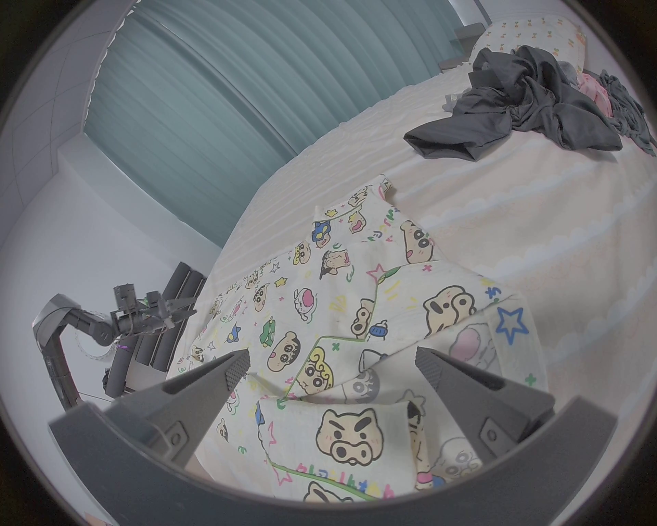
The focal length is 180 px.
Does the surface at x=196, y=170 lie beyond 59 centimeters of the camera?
yes
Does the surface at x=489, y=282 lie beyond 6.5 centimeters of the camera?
yes
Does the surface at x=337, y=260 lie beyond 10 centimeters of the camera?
yes
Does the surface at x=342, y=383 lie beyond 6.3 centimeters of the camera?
yes
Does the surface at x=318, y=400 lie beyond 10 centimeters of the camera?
yes
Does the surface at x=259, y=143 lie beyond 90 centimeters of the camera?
yes
